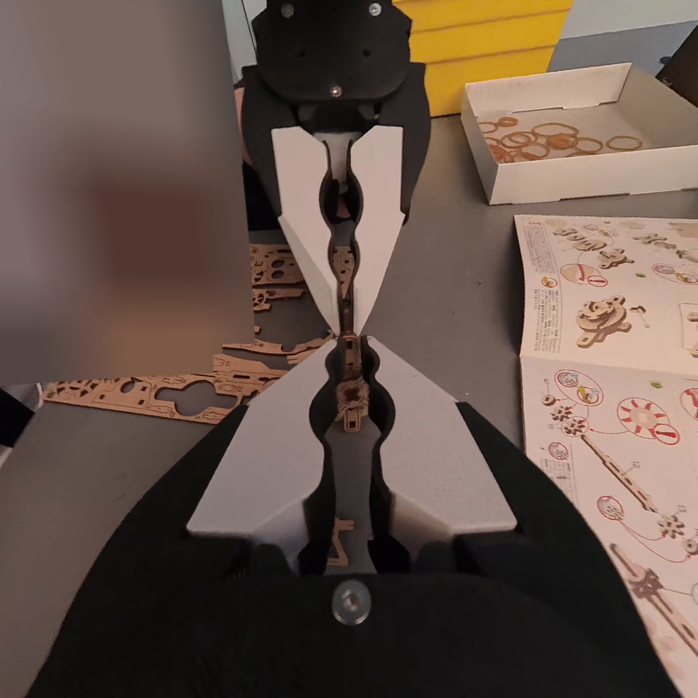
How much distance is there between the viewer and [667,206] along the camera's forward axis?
0.855 ft

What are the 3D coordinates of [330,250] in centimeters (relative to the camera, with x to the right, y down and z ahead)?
(-0.9, -4.8, 17.0)

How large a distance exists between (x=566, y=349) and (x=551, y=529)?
0.16m

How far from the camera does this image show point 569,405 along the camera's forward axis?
0.556 feet

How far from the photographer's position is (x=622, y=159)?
10.04 inches

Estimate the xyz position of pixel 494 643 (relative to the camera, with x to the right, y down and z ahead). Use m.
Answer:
(0.020, 0.040, 0.043)

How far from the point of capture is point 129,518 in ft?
0.21

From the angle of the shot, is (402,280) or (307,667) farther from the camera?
(402,280)

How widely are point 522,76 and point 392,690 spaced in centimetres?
49.8

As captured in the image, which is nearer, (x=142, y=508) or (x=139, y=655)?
(x=139, y=655)

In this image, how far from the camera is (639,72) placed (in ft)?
1.13

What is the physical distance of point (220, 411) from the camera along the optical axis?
19.4cm

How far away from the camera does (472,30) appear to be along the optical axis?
34.9cm

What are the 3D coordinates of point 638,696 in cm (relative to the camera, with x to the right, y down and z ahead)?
(3.8, 4.6, 4.0)

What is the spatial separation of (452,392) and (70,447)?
224mm

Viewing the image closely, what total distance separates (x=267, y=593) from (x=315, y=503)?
20 mm

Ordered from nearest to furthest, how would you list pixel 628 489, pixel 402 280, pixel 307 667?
pixel 307 667 < pixel 628 489 < pixel 402 280

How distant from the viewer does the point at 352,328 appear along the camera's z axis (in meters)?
0.17

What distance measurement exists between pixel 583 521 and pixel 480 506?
1.9 centimetres

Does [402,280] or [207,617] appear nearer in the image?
[207,617]

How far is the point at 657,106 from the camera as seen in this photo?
318 mm

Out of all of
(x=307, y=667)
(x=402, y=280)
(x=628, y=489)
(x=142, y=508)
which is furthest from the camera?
(x=402, y=280)

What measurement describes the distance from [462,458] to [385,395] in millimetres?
30
